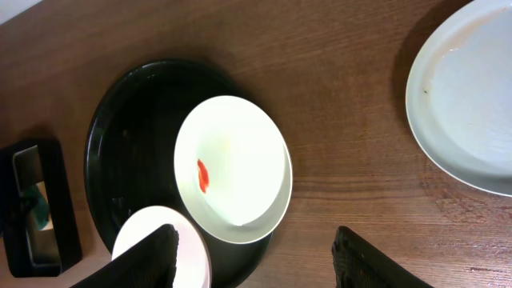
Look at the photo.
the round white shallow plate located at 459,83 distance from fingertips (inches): 11
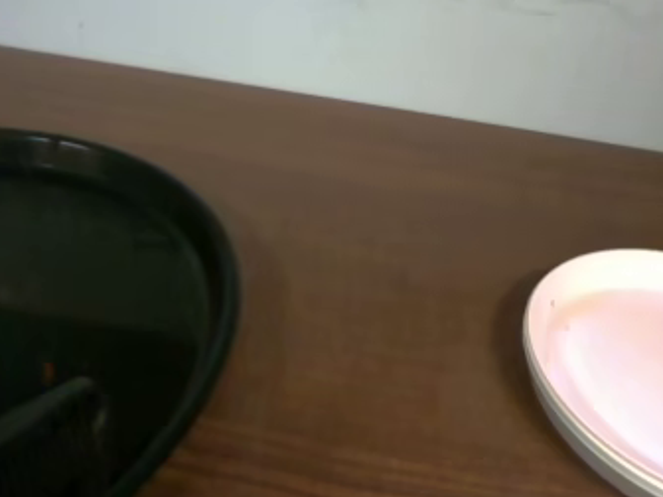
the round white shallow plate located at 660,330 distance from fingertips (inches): 13
